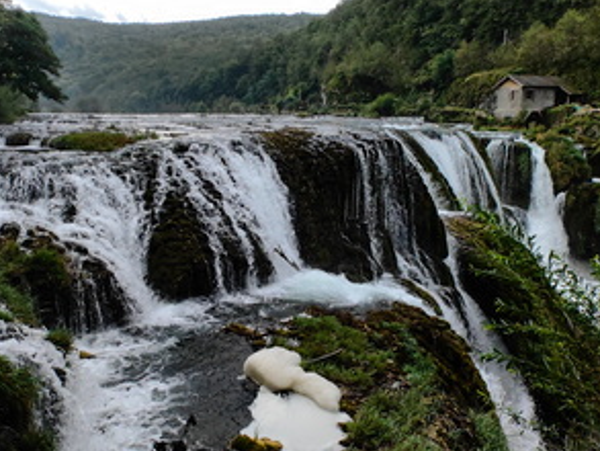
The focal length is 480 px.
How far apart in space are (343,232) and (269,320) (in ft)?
14.5

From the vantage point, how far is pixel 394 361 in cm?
538

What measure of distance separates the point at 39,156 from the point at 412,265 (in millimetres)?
8107

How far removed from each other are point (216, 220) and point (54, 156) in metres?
3.48

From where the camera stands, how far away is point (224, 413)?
431 centimetres

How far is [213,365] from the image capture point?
5.26 metres

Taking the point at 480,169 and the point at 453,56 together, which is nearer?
the point at 480,169

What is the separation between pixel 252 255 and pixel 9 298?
4.09 metres

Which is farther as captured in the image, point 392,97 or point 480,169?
point 392,97

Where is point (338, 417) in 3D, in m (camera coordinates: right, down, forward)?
(0.32, 1.65, 4.15)

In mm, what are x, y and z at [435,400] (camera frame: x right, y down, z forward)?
(1268, 1673, 4651)

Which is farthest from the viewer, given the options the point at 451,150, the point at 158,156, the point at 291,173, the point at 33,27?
the point at 33,27

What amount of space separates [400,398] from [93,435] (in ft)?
8.98

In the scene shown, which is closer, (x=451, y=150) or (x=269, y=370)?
(x=269, y=370)

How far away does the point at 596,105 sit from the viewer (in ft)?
93.3

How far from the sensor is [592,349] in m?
1.93

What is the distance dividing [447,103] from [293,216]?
32411 millimetres

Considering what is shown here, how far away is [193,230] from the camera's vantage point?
7994 mm

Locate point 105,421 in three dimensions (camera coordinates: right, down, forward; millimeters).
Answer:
(-1752, 1751, 4138)

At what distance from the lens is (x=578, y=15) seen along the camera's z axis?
36.1m

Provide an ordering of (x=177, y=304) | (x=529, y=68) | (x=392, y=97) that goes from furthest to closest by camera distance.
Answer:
(x=392, y=97)
(x=529, y=68)
(x=177, y=304)

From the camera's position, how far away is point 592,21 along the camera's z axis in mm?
32982

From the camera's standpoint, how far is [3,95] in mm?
16419
